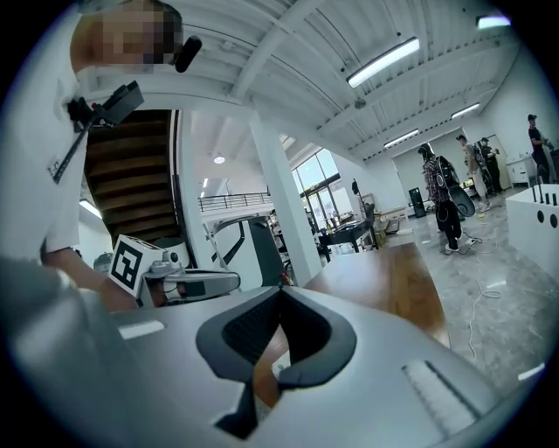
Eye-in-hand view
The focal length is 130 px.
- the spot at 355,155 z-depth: 3.84 meters
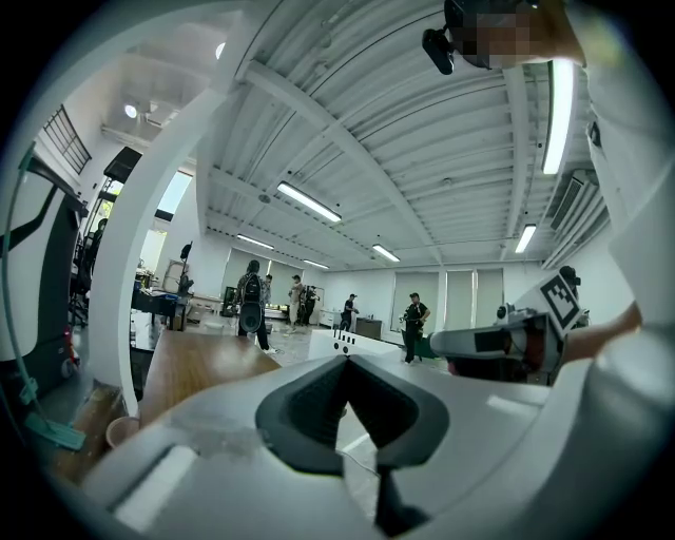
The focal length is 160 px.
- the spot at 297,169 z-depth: 2.04 meters
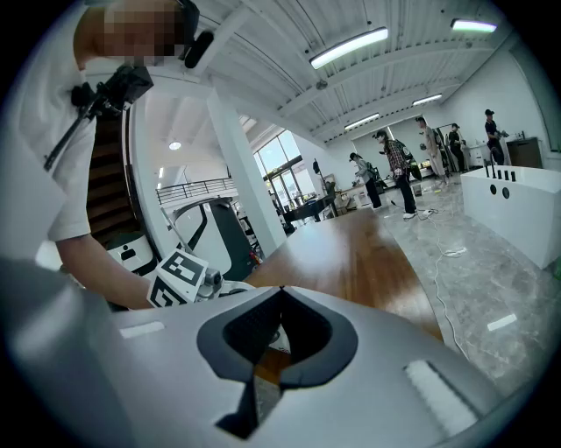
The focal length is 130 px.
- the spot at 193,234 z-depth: 1.18 meters
